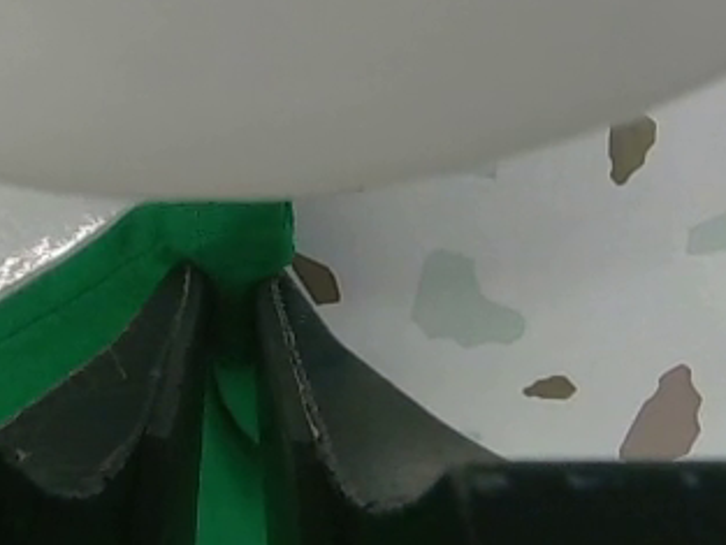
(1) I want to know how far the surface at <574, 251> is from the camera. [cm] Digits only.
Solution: 15.7
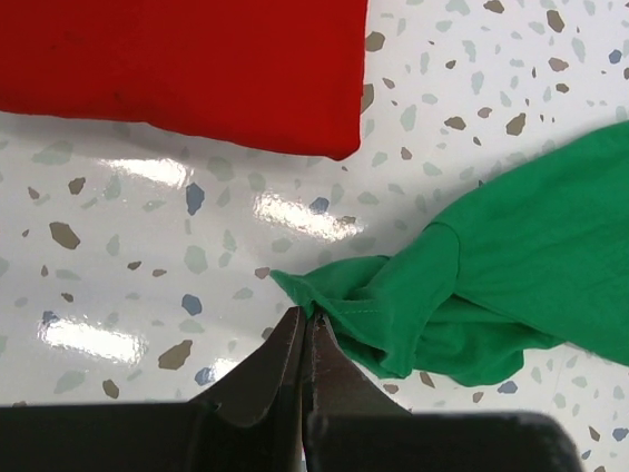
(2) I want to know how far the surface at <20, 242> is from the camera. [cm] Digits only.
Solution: 28.0
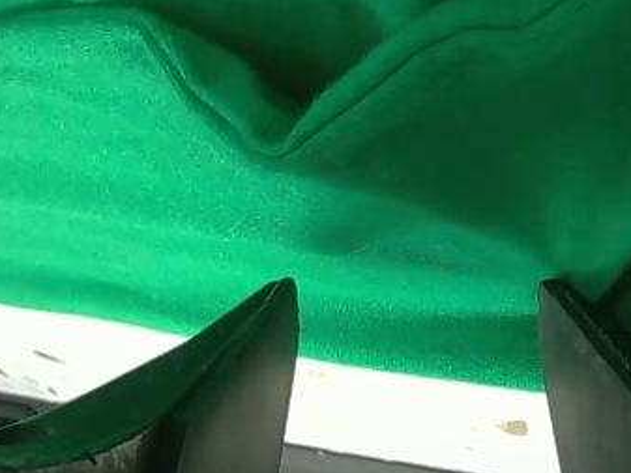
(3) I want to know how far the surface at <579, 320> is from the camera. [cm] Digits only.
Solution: 11.4
